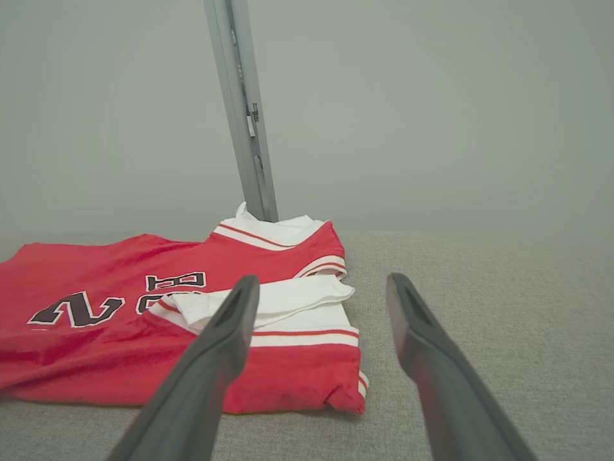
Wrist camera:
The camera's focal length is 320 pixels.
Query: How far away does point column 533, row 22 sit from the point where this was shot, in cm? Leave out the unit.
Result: 49.5
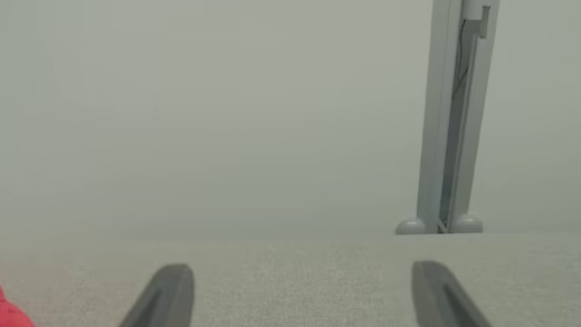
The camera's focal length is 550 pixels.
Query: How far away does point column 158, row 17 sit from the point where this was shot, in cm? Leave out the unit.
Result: 65.2
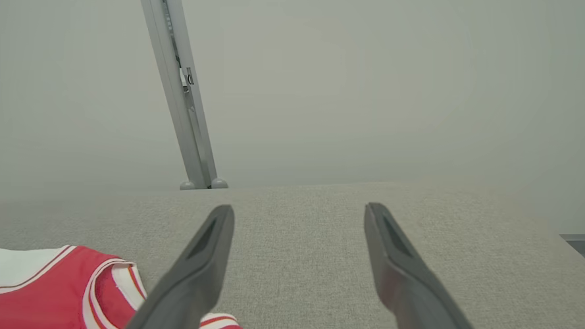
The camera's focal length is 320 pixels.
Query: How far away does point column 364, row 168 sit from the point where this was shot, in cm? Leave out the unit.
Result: 75.1
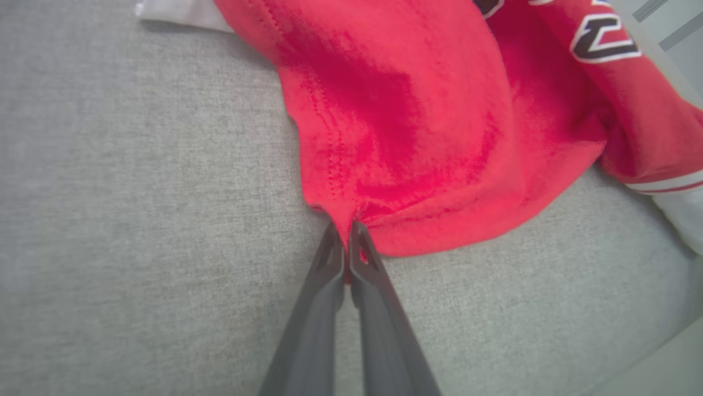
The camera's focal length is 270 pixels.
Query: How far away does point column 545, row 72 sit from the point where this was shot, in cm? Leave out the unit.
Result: 15.4
